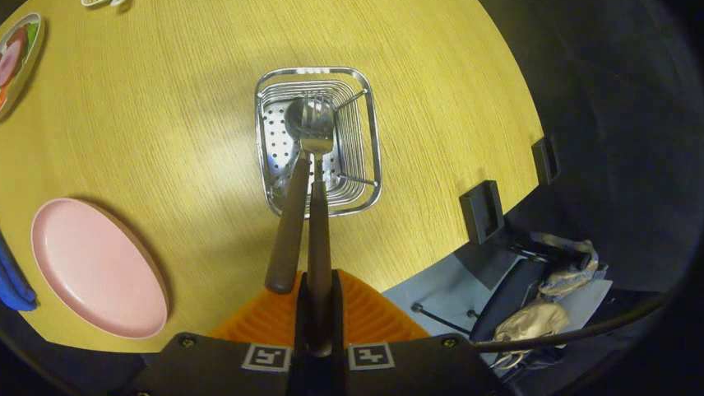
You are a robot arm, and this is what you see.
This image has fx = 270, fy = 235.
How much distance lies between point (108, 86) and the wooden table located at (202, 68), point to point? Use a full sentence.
Point (108, 86) and the wooden table located at (202, 68) sit about 0.118 meters from each other.
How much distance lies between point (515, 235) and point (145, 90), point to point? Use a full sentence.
Point (515, 235) and point (145, 90) sit about 1.492 meters from each other.
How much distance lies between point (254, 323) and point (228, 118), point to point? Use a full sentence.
Point (254, 323) and point (228, 118) sit about 0.213 meters from each other.
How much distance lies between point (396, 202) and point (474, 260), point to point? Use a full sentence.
Point (396, 202) and point (474, 260) sit about 1.194 meters from each other.
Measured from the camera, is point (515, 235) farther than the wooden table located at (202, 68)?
yes
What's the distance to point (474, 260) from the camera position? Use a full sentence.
The z-distance from the camera to point (474, 260) is 1.262 meters.
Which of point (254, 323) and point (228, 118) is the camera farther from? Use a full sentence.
As for point (254, 323) and point (228, 118), the farther away is point (228, 118).
